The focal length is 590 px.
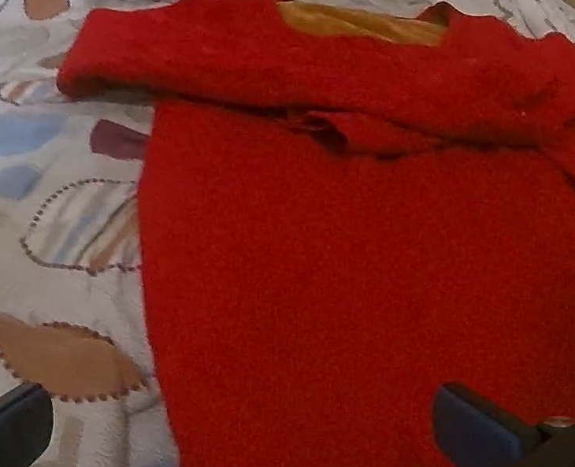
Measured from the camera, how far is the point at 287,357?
7.80 inches

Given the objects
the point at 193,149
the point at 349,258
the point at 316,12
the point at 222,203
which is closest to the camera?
the point at 349,258

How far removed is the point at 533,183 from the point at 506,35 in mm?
326

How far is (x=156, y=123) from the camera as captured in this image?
34.5 cm

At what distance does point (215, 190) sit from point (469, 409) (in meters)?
0.184

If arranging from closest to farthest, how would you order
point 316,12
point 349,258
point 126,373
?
point 126,373 → point 349,258 → point 316,12

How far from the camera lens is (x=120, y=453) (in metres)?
0.175

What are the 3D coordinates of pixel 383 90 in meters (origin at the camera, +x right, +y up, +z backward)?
(0.057, 0.084, -0.338)

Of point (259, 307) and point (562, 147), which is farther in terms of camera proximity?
point (562, 147)

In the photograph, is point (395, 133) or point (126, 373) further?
point (395, 133)

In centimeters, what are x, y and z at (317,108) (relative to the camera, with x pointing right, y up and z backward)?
(1.8, 7.2, -33.6)

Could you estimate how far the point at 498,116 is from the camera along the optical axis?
333 millimetres

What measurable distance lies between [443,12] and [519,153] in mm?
312

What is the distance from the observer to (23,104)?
0.373 metres

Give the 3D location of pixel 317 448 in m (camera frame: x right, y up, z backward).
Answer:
(0.010, -0.065, -0.172)

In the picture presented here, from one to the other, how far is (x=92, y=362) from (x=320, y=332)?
83mm

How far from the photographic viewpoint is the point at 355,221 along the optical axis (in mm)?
263

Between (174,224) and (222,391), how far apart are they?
0.095 m

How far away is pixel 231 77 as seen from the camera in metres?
0.352

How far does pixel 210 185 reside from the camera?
11.07 inches

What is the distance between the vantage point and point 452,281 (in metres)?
0.240

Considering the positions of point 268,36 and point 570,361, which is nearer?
point 570,361

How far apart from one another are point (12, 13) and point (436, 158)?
43.6cm
